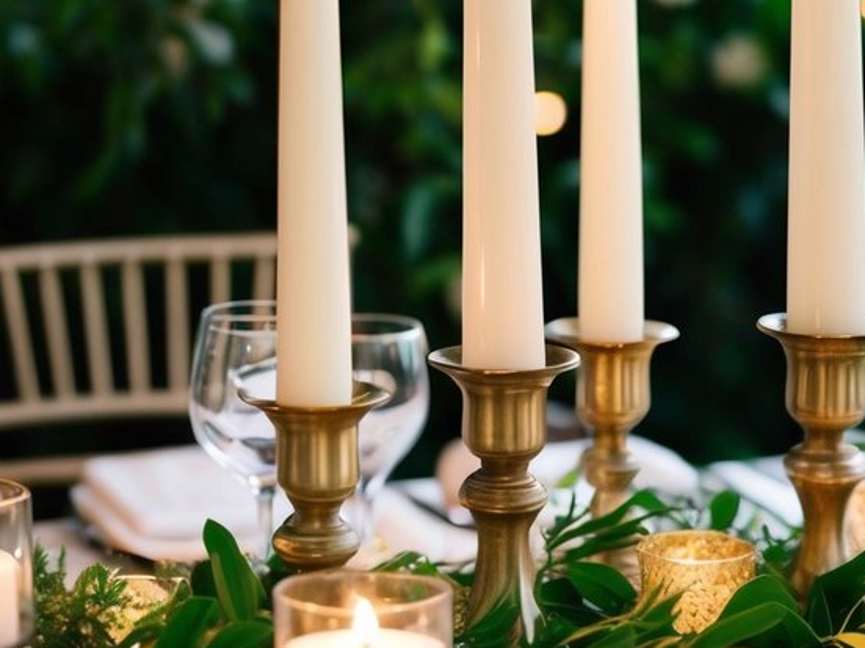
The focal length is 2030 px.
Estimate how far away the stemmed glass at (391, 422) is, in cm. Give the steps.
Edges: (369, 314), (365, 542)
Real span ≈ 15.0 cm
Span in pixels = sqrt((369 - 365)^2 + (542 - 314)^2) = 228 px
Distance from the camera = focal length * real span / span in pixels = 2030 * 15.0 / 228 = 133.6 cm
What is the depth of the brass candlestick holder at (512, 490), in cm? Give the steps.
Edges: (507, 371), (466, 625)
Real span ≈ 11.9 cm
Span in pixels = sqrt((507 - 466)^2 + (625 - 371)^2) = 257 px
Distance from the camera = focal length * real span / span in pixels = 2030 * 11.9 / 257 = 94.0 cm
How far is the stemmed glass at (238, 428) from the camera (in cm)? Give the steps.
Edges: (262, 302), (262, 556)
Real span ≈ 15.7 cm
Span in pixels = 556 - 302 = 254 px
Distance from the camera = focal length * real span / span in pixels = 2030 * 15.7 / 254 = 125.5 cm
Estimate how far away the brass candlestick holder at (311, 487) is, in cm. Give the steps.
Edges: (351, 382), (351, 558)
Real span ≈ 8.0 cm
Span in pixels = 558 - 382 = 176 px
Distance from the camera = focal length * real span / span in pixels = 2030 * 8.0 / 176 = 92.3 cm
